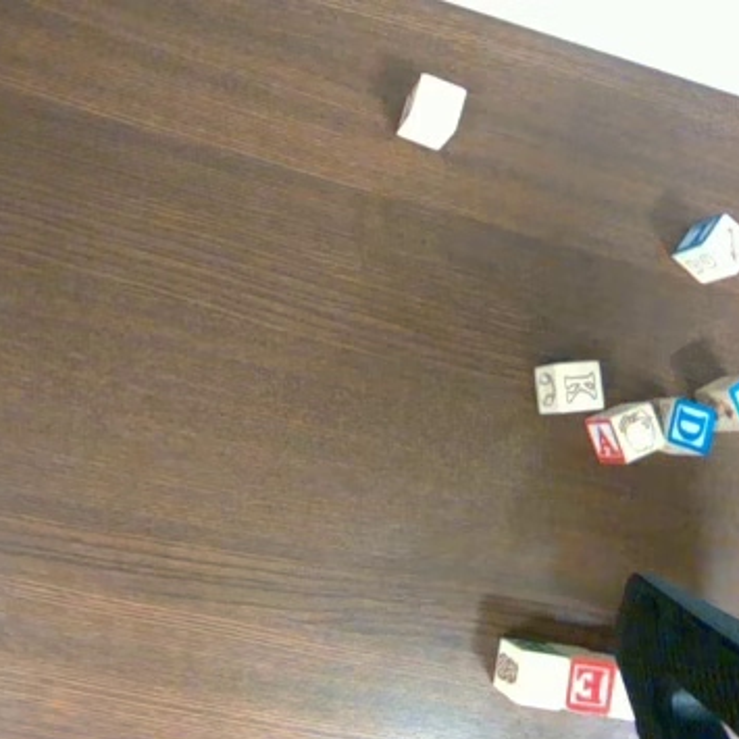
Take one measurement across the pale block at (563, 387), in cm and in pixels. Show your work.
True size ≈ 3.9 cm
Opposite edges: (536, 390), (602, 384)
Size in pixels = sqrt((602 - 536)^2 + (390 - 384)^2) = 66 px
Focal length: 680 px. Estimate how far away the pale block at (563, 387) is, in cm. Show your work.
Distance from the camera = focal length * true size / size in pixels = 680 * 3.9 / 66 = 40.2 cm
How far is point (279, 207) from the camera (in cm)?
42.9
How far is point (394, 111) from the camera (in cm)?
44.8
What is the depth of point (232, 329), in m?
0.41
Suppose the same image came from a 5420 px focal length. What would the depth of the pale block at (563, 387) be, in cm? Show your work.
Distance from the camera = focal length * true size / size in pixels = 5420 * 3.9 / 66 = 320.3 cm
